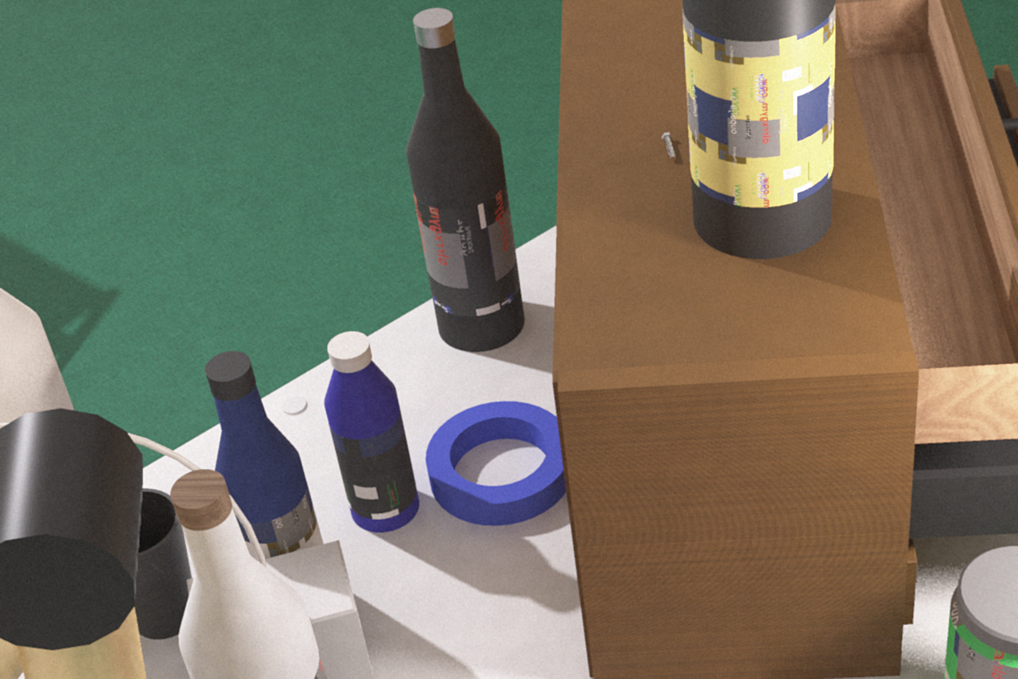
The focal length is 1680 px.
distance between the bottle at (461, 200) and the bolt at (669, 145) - 0.24 meters
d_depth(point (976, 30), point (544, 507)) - 1.94 meters
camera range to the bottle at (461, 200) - 1.33 meters
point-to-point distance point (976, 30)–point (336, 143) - 1.24 meters
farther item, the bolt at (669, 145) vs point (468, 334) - point (468, 334)
